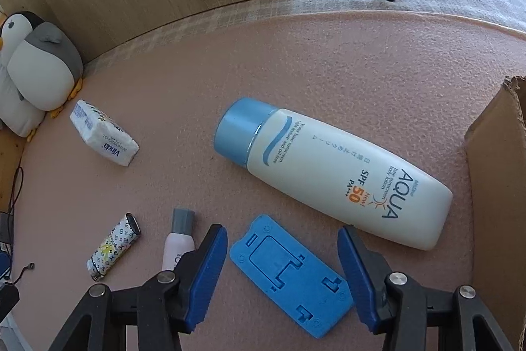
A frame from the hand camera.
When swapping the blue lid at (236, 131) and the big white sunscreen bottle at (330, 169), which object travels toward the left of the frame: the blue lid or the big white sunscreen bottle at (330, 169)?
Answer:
The big white sunscreen bottle
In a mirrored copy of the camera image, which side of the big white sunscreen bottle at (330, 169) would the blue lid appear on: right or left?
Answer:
Right
